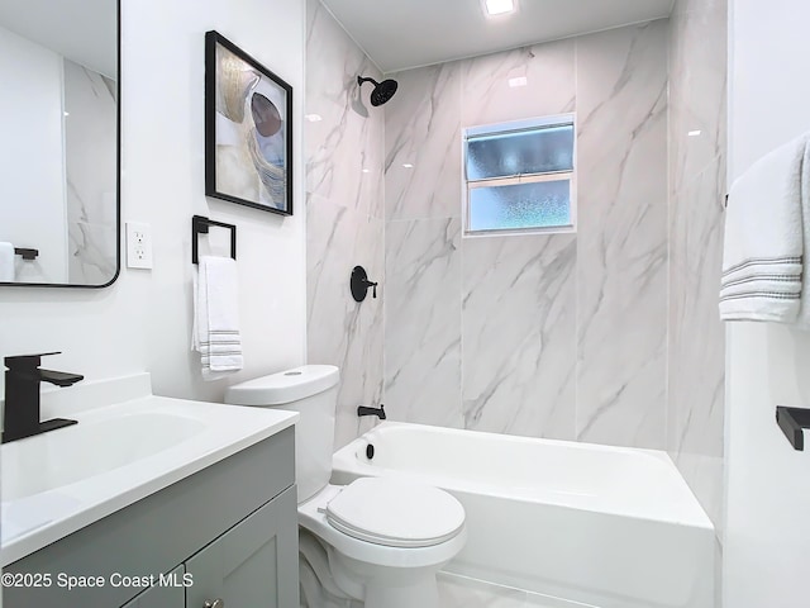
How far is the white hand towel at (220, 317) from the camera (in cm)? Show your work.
Edges: (210, 255), (219, 378)
Physical size ≈ 37.5 cm
Size in pixels = sqrt((219 - 210)^2 + (378 - 255)^2) = 123 px
Focal length ≈ 420 px
Depth = focal length * physical size / size in pixels = 420 * 37.5 / 123 = 128.0 cm
